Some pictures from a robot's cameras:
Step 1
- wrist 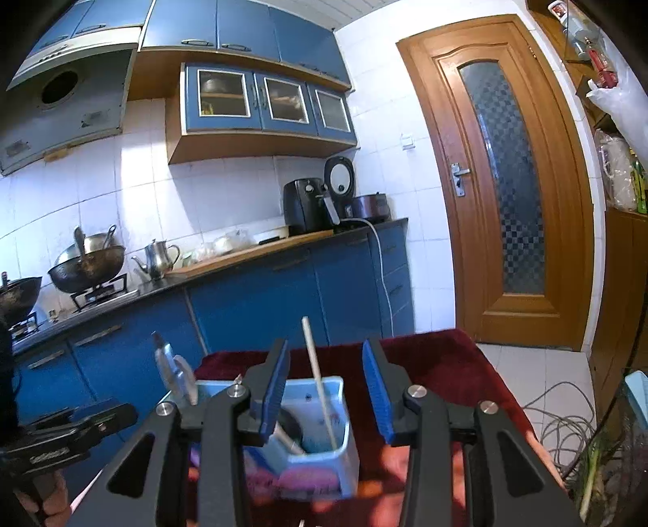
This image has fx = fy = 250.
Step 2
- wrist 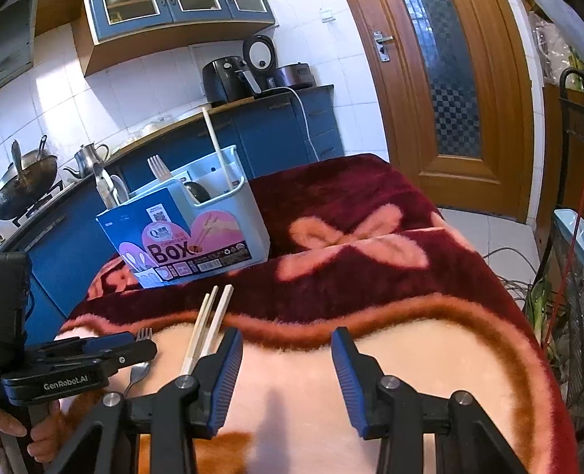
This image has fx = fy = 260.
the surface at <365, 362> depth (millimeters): 85
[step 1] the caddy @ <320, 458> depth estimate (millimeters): 158
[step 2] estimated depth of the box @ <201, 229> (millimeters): 245
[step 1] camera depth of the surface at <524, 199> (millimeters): 881
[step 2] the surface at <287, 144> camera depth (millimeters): 1140
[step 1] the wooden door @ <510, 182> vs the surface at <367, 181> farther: surface at <367, 181>
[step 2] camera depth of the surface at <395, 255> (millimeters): 217
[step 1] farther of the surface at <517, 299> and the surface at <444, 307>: surface at <444, 307>
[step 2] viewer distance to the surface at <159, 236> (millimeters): 245
